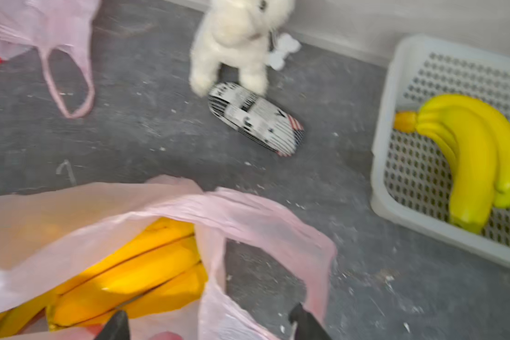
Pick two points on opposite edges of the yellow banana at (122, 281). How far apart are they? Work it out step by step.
Physical size ≈ 3.8 cm
Edges: (114, 266), (131, 298)
Apparent size = √((131 − 114)² + (298 − 266)²) = 36 px
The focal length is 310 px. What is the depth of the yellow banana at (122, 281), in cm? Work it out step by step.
Depth = focal length × physical size ÷ apparent size = 310 × 3.8 ÷ 36 = 32.7 cm
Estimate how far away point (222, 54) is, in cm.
46.7
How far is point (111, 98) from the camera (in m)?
0.539
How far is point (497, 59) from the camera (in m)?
0.421
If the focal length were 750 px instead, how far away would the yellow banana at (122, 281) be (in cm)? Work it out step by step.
Depth = focal length × physical size ÷ apparent size = 750 × 3.8 ÷ 36 = 79.2 cm
